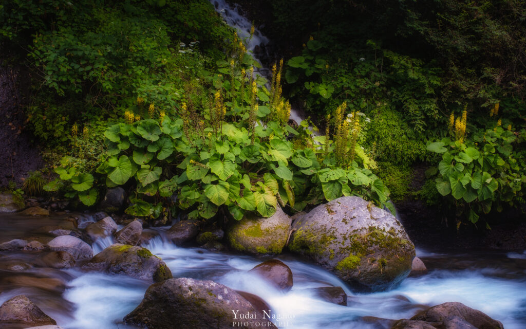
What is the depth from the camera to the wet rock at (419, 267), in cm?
594.1
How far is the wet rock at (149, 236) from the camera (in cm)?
571.9
